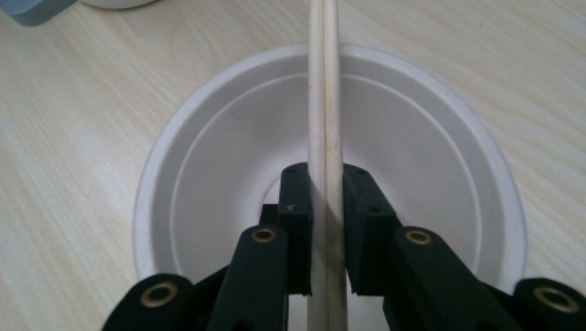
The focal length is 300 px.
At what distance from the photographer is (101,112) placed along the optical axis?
0.166 meters

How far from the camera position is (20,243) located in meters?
0.145

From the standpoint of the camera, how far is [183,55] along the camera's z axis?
0.176 m

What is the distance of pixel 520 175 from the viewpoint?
150 millimetres

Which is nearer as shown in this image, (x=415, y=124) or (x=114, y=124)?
(x=415, y=124)

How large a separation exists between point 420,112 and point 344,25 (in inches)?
3.49

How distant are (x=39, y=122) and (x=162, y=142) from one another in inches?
4.26

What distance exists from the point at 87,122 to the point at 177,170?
3.51 inches

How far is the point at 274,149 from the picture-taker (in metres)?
0.148

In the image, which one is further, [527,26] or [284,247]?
[527,26]

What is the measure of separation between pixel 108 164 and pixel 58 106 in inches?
1.95

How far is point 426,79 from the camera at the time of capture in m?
0.117

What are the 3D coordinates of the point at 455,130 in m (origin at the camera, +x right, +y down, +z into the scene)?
(0.062, -0.013, 0.114)

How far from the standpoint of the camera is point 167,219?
10.8cm

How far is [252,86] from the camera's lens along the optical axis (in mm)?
124

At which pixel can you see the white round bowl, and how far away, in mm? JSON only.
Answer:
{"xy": [208, 171], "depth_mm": 127}

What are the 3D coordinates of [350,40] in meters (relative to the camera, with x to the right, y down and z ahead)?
(0.034, -0.074, 0.177)

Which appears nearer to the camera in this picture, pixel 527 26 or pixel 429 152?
pixel 429 152
